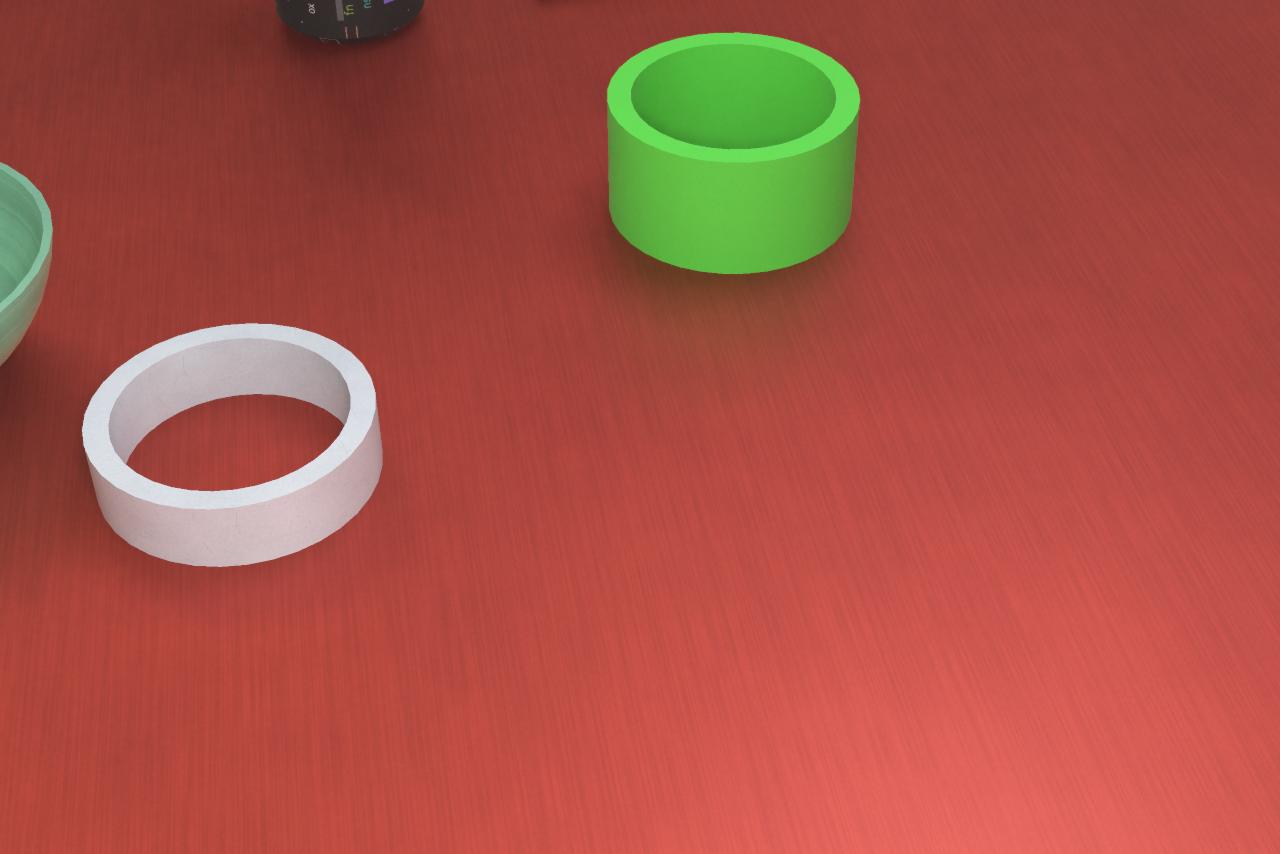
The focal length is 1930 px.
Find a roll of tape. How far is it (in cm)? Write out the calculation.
Pixel: (248, 511)
Edge pixels: (91, 473), (377, 416)
Apparent size = √((377 − 91)² + (473 − 416)²) = 292 px
Physical size ≈ 8.9 cm
Depth = focal length × physical size / apparent size = 1930 × 8.9 / 292 = 58.8 cm
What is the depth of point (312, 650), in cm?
56.7
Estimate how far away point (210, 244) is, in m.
0.73
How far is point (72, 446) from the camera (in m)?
0.64
